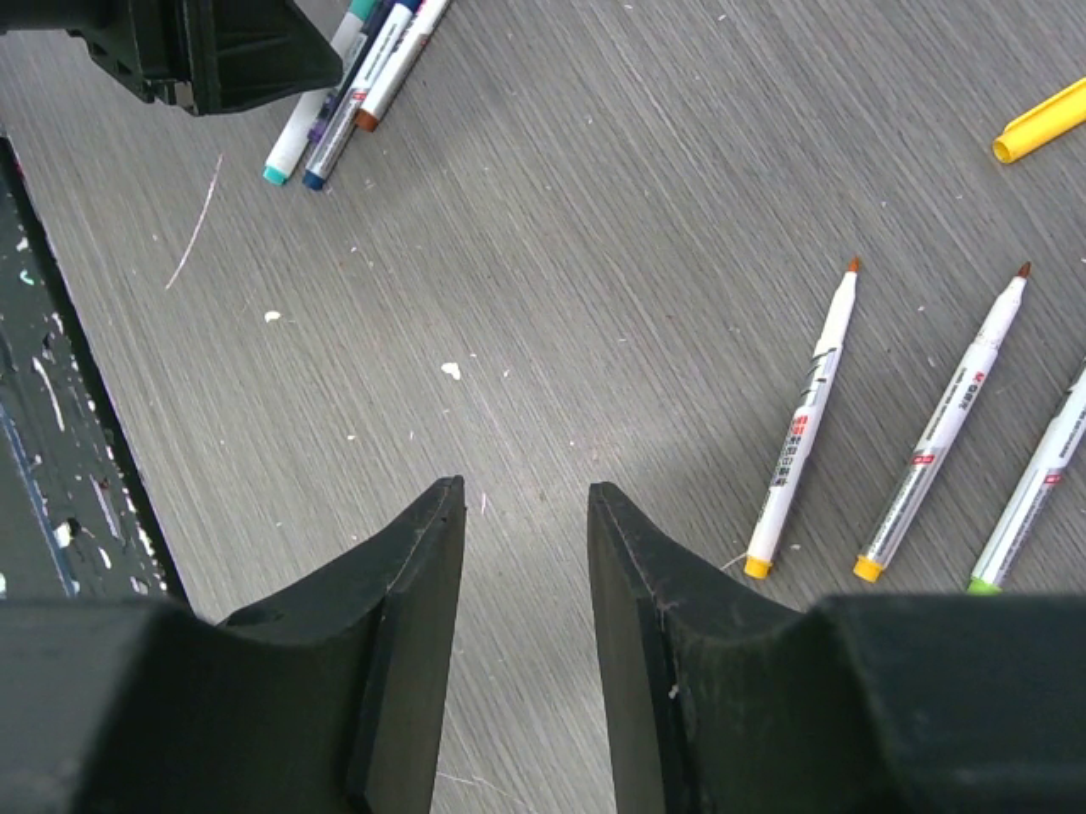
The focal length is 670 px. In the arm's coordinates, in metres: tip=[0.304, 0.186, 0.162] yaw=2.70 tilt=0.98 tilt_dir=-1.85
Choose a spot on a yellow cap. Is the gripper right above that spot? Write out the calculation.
Yellow cap: pixel (755, 567)
Spot straight below the gripper: (610, 481)
Offset right in the image: about 0.061 m
Offset up in the image: about -0.034 m
Image right, in the arm's axes = (cos(yaw), sin(yaw)) = (cos(2.70), sin(2.70)) = (-0.904, 0.427)
Image up, in the arm's axes = (-sin(yaw), cos(yaw)) = (-0.427, -0.904)
Move = offset right * image right + offset up * image up = 0.061 * (-0.904, 0.427) + (-0.034) * (-0.427, -0.904) = (-0.041, 0.057) m
New position = tip + move = (0.304, 0.186) + (-0.041, 0.057) = (0.263, 0.243) m
Distance to move = sqrt((-0.041)^2 + 0.057^2) = 0.070 m
Lined up (within 0.02 m)? 0.070 >= 0.02, so no
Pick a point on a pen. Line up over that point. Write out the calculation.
Pen: pixel (929, 453)
Spot straight below the gripper: (610, 481)
Offset right in the image: about 0.125 m
Offset up in the image: about 0.010 m
Image right, in the arm's axes = (cos(yaw), sin(yaw)) = (cos(2.70), sin(2.70)) = (-0.904, 0.427)
Image up, in the arm's axes = (-sin(yaw), cos(yaw)) = (-0.427, -0.904)
Move = offset right * image right + offset up * image up = 0.125 * (-0.904, 0.427) + 0.010 * (-0.427, -0.904) = (-0.117, 0.044) m
New position = tip + move = (0.304, 0.186) + (-0.117, 0.044) = (0.187, 0.230) m
Distance to move = sqrt((-0.117)^2 + 0.044^2) = 0.125 m
Lined up to begin with (within 0.02 m)? 0.125 >= 0.02, so no
